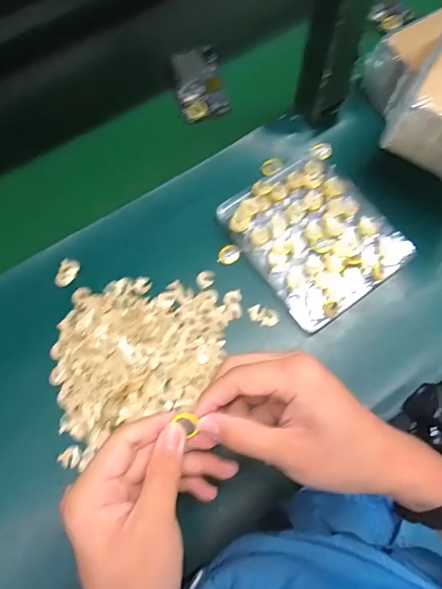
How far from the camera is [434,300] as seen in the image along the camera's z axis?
45.0cm

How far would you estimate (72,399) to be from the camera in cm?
40.7

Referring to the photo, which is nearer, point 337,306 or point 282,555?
point 282,555

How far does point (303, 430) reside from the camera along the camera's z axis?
259 millimetres

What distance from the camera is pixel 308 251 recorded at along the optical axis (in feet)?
1.419

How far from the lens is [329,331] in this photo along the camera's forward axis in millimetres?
429

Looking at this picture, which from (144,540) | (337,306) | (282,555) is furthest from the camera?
(337,306)

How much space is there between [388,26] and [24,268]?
60.1 centimetres

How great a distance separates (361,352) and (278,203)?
0.616ft

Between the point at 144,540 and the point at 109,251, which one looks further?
the point at 109,251

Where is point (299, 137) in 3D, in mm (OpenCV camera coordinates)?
(100, -201, 506)

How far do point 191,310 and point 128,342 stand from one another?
74 millimetres

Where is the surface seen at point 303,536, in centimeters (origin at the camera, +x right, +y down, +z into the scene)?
(7.9, 23.0, 38.4)

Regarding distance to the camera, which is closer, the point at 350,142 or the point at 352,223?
the point at 352,223

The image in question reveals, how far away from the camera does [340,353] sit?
42.4 cm

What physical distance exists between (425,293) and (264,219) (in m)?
0.201

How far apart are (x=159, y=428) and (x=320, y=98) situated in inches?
15.20

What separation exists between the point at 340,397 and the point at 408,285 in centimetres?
24.0

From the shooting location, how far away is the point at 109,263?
0.485 metres

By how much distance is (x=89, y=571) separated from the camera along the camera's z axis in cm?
24.5

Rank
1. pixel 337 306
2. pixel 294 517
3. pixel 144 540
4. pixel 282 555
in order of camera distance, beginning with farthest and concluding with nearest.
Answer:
pixel 294 517 → pixel 337 306 → pixel 282 555 → pixel 144 540

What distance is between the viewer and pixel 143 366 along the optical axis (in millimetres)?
412

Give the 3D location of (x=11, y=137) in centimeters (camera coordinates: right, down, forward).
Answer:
(-33.9, -25.5, 65.5)
